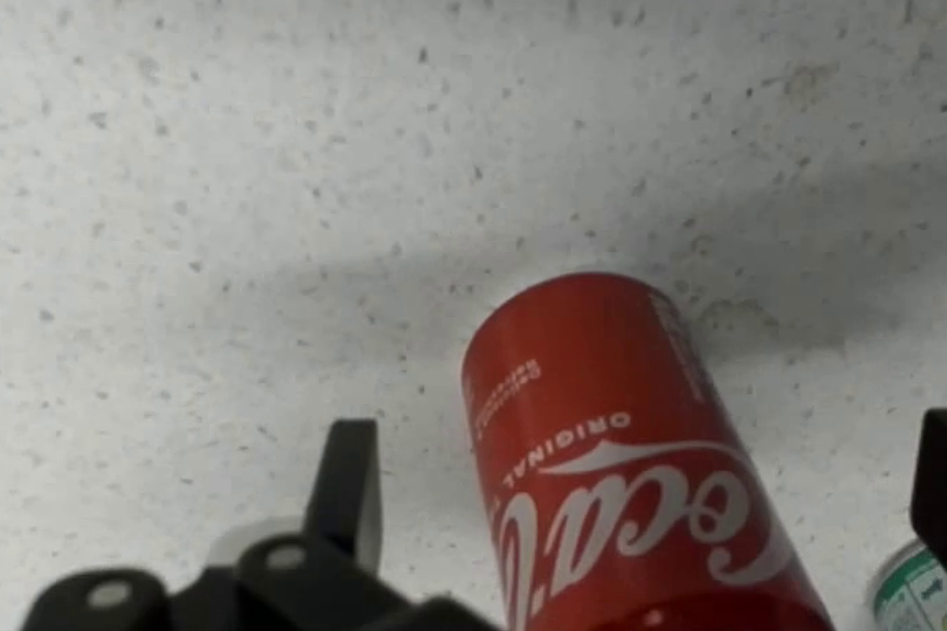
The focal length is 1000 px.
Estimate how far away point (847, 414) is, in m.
0.277
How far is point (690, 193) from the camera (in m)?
0.224
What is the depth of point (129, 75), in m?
0.191
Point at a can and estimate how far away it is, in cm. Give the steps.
Location: (630, 472)
Opposite edges: (497, 567), (742, 445)
Span in pixels = √((742 − 497)² + (567 − 445)²) = 274 px
Physical span ≈ 5.1 cm
Depth = focal length × physical span / span in pixels = 1000 × 5.1 / 274 = 18.6 cm
